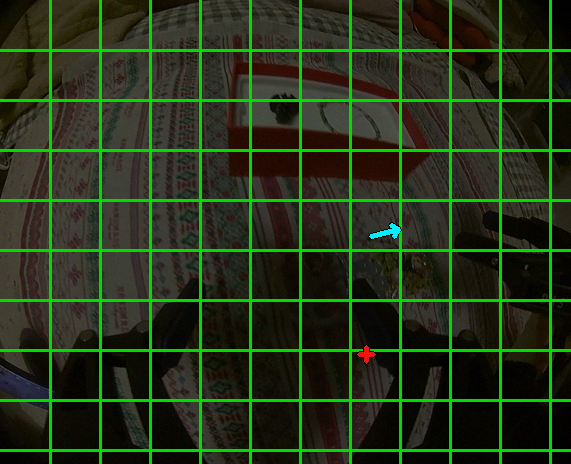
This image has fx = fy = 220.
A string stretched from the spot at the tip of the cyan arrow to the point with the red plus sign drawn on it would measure 11.7cm.
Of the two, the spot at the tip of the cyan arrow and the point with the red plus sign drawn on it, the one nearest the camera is the point with the red plus sign drawn on it.
